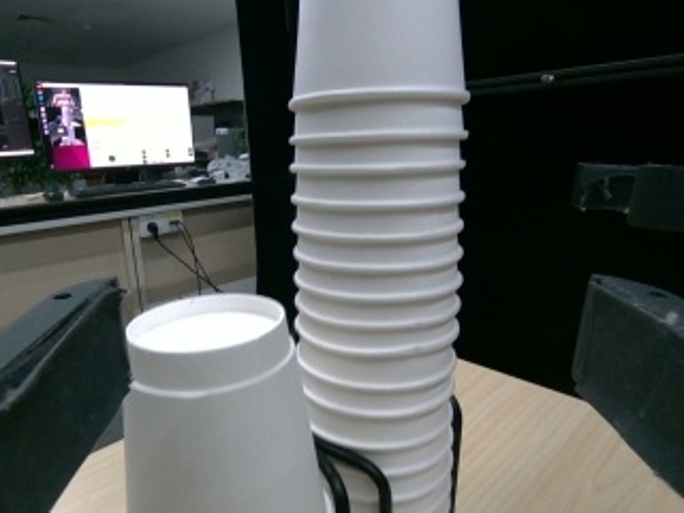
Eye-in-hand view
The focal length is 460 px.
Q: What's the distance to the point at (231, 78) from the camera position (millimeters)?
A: 4916 mm.
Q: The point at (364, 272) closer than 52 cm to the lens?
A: Yes.
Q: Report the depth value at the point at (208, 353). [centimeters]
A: 14.6 cm.
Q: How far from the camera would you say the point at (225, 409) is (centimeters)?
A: 14.8 cm.
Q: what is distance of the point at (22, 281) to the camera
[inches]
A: 53.3 in.
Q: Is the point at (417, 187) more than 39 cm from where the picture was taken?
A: No.
